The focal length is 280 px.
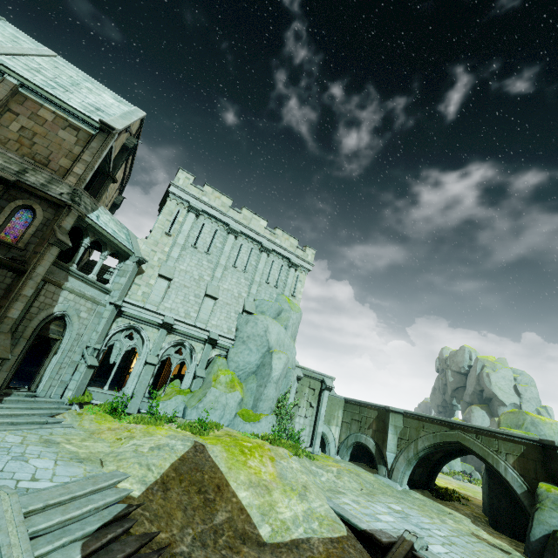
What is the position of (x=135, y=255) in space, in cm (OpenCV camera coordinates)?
(-892, -149, 1736)

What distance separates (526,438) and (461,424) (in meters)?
3.18

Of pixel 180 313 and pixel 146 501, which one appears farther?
pixel 180 313

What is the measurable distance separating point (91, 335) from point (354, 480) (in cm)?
1740

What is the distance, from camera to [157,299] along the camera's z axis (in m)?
18.0

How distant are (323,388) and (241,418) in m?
8.95

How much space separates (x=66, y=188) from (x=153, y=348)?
9.91 metres

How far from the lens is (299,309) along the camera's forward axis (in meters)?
24.1

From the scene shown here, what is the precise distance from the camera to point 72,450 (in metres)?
10.1

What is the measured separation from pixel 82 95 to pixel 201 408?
2055 centimetres

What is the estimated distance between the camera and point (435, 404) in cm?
6397

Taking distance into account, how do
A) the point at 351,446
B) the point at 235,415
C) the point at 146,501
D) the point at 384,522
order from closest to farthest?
the point at 146,501 → the point at 384,522 → the point at 235,415 → the point at 351,446

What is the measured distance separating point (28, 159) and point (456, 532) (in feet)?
89.7

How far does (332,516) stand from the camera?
11.1m

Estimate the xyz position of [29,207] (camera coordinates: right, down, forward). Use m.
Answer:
(-11.46, -3.26, 12.80)

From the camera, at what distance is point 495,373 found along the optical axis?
4450 centimetres

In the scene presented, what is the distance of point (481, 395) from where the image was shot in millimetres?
45219

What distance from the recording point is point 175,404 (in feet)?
56.1

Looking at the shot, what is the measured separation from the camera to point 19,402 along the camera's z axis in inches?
479

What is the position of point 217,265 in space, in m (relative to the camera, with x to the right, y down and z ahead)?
(-4.68, -1.03, 21.25)

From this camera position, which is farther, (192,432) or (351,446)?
(351,446)

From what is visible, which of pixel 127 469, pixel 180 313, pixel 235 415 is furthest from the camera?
pixel 180 313

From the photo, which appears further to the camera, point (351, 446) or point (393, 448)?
point (351, 446)
